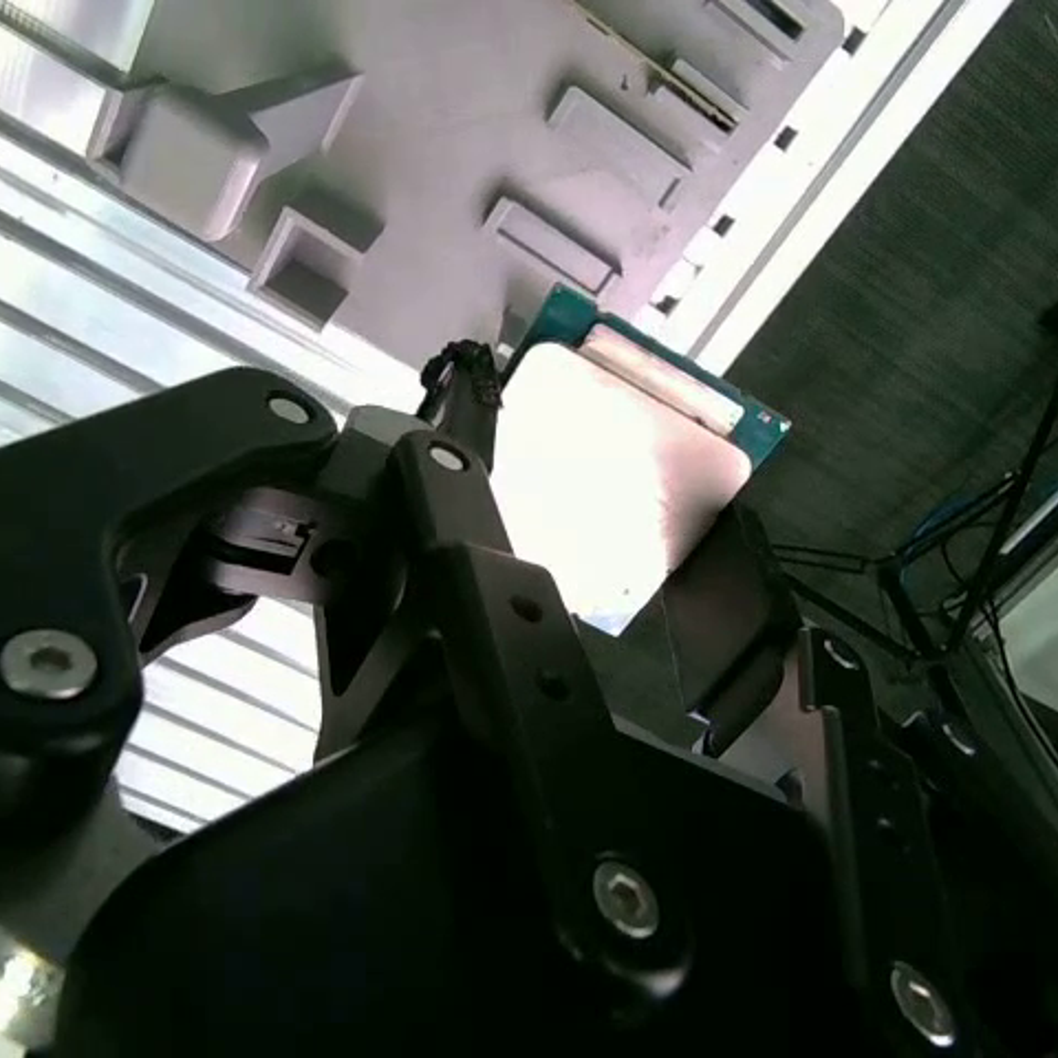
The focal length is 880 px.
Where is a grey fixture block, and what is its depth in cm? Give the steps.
Pixel: (627, 153)
Edge pixels: (558, 102), (673, 188)
Apparent span = sqrt((673 - 558)**2 + (188 - 102)**2) = 144 px
True span ~ 5.4 cm
Distance = focal length * true span / apparent span = 880 * 5.4 / 144 = 33.0 cm
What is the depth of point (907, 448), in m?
1.327
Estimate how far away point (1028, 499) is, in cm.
122.5
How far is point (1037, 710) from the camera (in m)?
1.474
